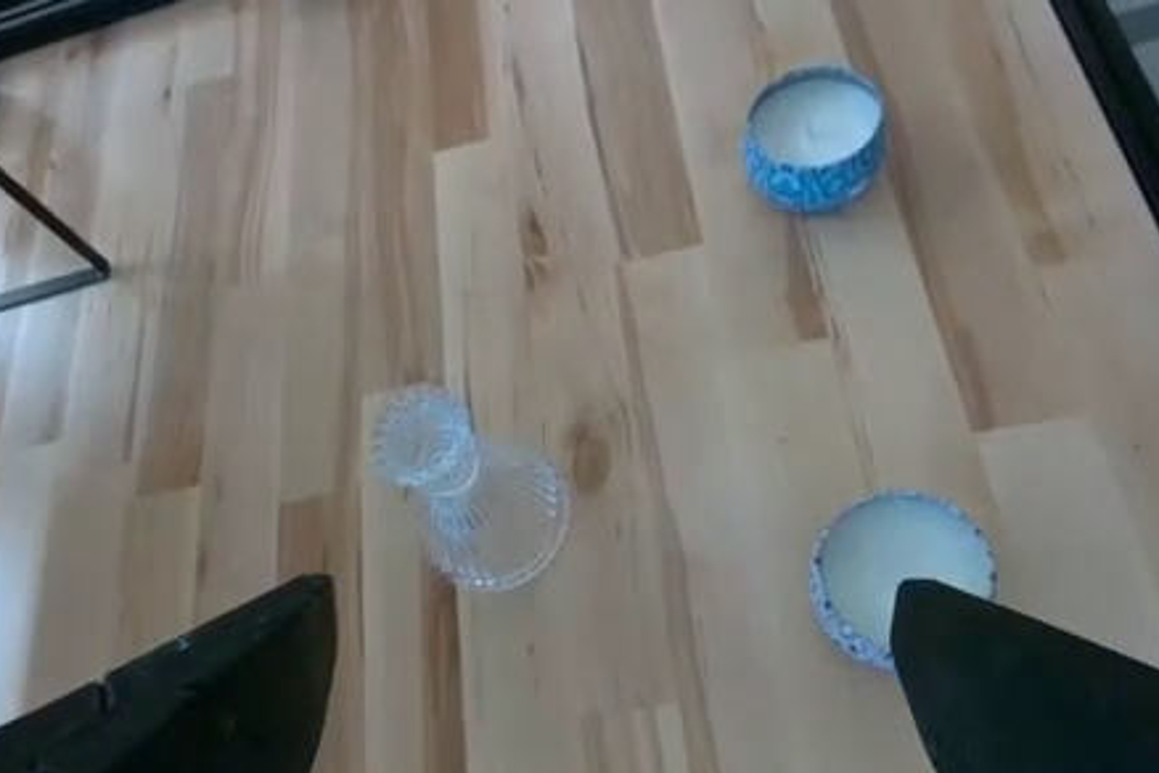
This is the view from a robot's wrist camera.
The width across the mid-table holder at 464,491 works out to 57mm.
